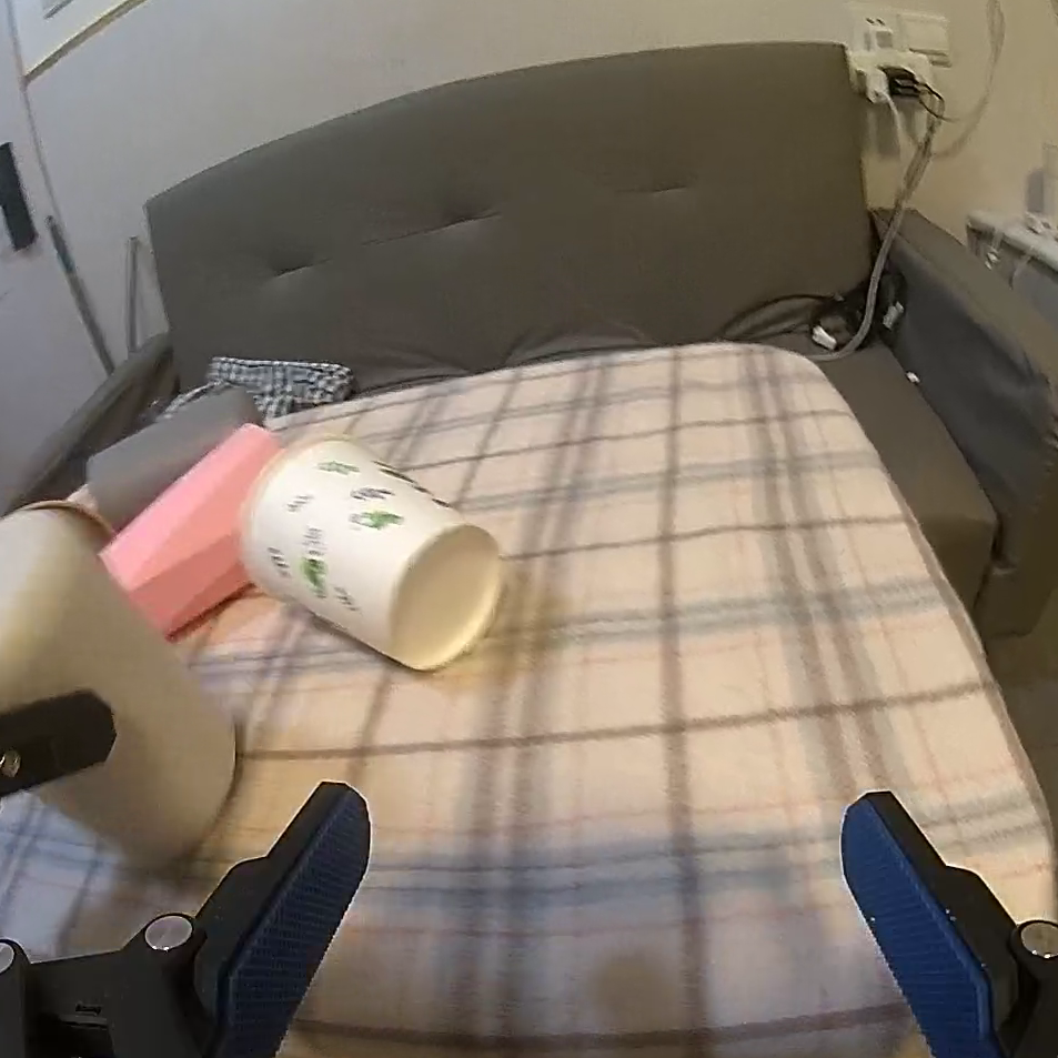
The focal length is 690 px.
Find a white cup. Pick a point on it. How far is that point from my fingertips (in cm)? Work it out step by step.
Where the fingertips would meet: pixel (614, 797), depth ≈ 12.9 cm
White cup: pixel (345, 536), depth ≈ 21.0 cm
Forward = object depth - fingertip depth = 21.0 - 12.9 = 8.1 cm
Right of the fingertips ≈ -8.6 cm
Down from the fingertips ≈ -6.0 cm
Distance = sqrt(forward^2 + right^2 + down^2) = sqrt(8.1^2 + (-8.6)^2 + (-6.0)^2) = 13.3 cm
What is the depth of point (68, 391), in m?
1.15
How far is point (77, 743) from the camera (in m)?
0.13
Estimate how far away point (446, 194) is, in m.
0.84
